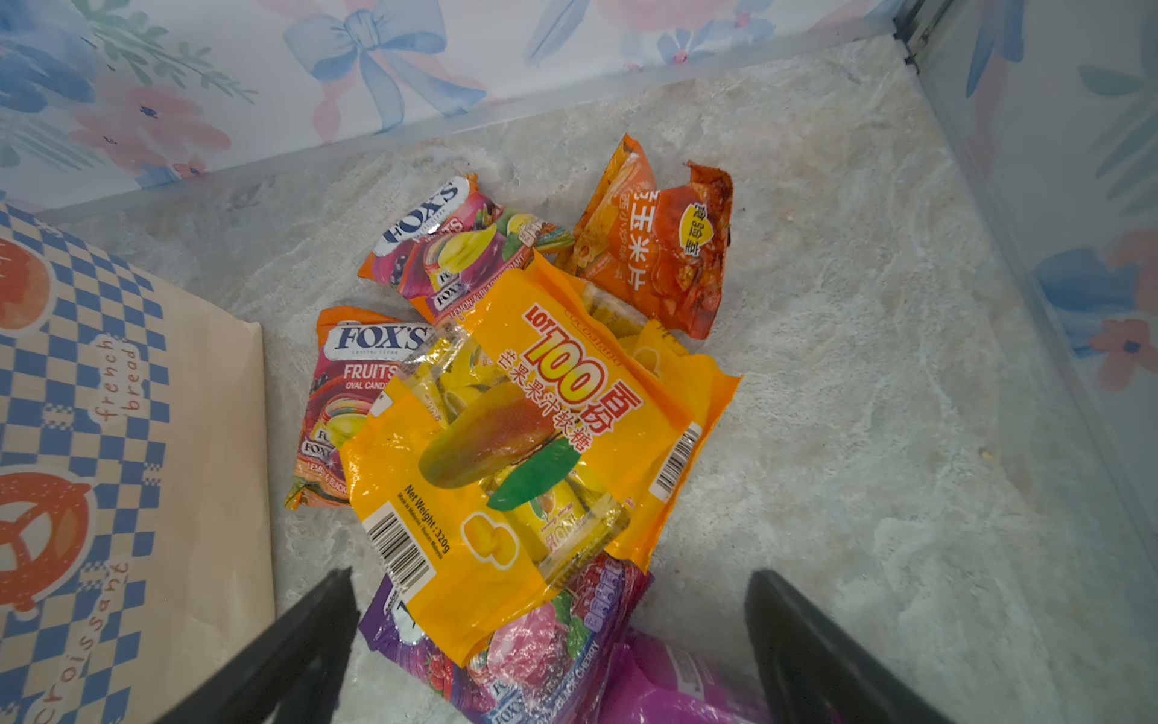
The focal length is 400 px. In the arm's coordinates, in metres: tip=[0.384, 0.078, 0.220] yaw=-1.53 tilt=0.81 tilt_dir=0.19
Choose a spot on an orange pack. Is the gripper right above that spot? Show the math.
Orange pack: at (649, 250)
Where the gripper would land: (579, 552)
Offset right in the image ≈ 0.051 m
Offset up in the image ≈ 0.172 m
Image right, in the arm's axes = (cos(yaw), sin(yaw)) = (cos(-1.53), sin(-1.53)) = (0.041, -0.999)
Image up, in the arm's axes = (-sin(yaw), cos(yaw)) = (0.999, 0.041)
Move = offset right × image right + offset up × image up = 0.051 × (0.041, -0.999) + 0.172 × (0.999, 0.041) = (0.174, -0.044) m
New position = tip + move = (0.384, 0.078) + (0.174, -0.044) = (0.558, 0.034) m
Distance to move = √(0.174² + (-0.044)²) = 0.179 m
Lined up (within 0.02 m)? 0.179 ≥ 0.02, so no
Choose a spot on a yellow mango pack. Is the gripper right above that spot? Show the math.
Yellow mango pack: at (504, 458)
Where the gripper would land: (579, 552)
Offset right in the image ≈ -0.039 m
Offset up in the image ≈ 0.043 m
Image right, in the arm's axes = (cos(yaw), sin(yaw)) = (cos(-1.53), sin(-1.53)) = (0.041, -0.999)
Image up, in the arm's axes = (-sin(yaw), cos(yaw)) = (0.999, 0.041)
Move = offset right × image right + offset up × image up = -0.039 × (0.041, -0.999) + 0.043 × (0.999, 0.041) = (0.041, 0.041) m
New position = tip + move = (0.384, 0.078) + (0.041, 0.041) = (0.425, 0.119) m
Distance to move = √(0.041² + 0.041²) = 0.058 m
Lined up (within 0.02 m)? 0.058 ≥ 0.02, so no
